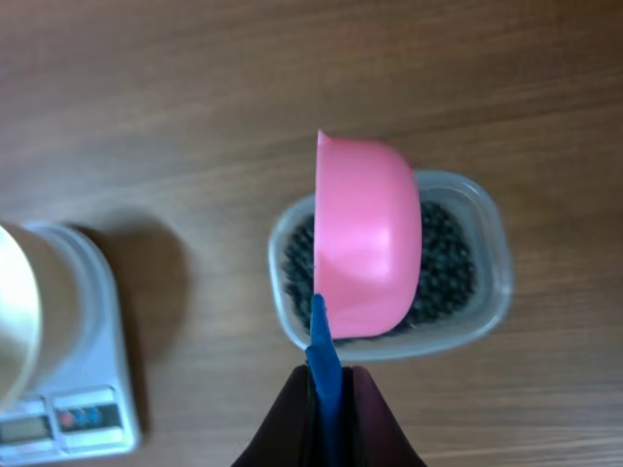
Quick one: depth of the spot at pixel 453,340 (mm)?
276 mm
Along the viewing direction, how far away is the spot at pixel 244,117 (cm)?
39.1 cm
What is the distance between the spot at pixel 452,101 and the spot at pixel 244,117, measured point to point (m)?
0.185 m
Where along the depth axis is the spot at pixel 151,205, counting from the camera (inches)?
16.0 in
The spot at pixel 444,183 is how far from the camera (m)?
0.282 m
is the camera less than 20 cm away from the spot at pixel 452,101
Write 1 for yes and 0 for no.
0
